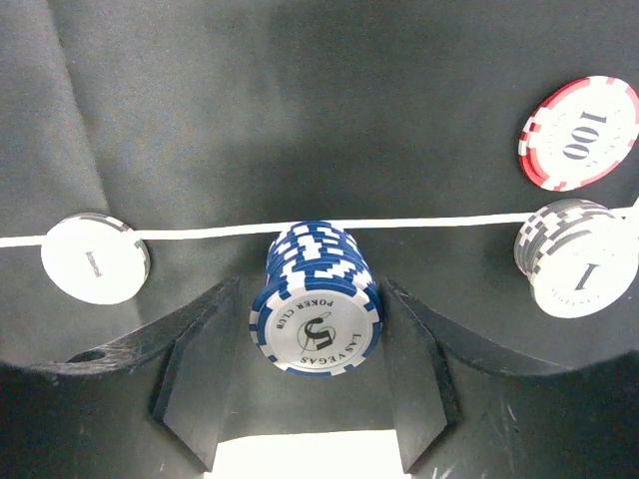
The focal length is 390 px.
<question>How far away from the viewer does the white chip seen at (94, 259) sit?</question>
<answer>6.1 inches</answer>
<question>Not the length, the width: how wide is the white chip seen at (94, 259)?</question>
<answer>1.6 inches</answer>
